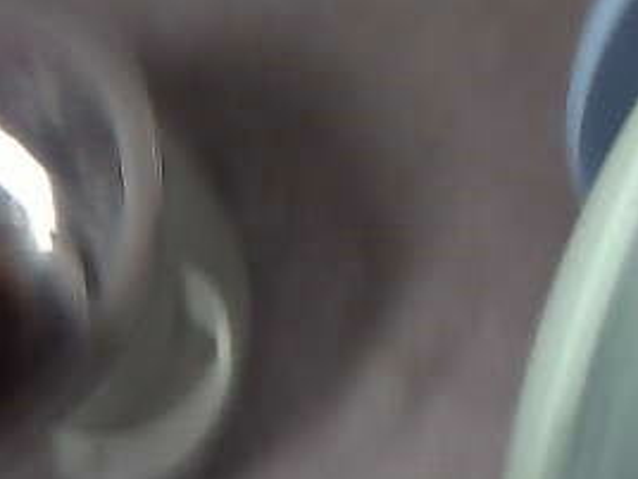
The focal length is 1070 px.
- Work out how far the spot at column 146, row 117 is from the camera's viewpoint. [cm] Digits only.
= 39.8
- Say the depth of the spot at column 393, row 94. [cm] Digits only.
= 54.6
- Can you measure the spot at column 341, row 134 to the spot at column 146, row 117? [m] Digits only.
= 0.159
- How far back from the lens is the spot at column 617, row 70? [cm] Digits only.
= 38.5
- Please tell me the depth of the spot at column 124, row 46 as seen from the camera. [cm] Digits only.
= 58.6
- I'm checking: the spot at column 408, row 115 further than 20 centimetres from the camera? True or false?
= True
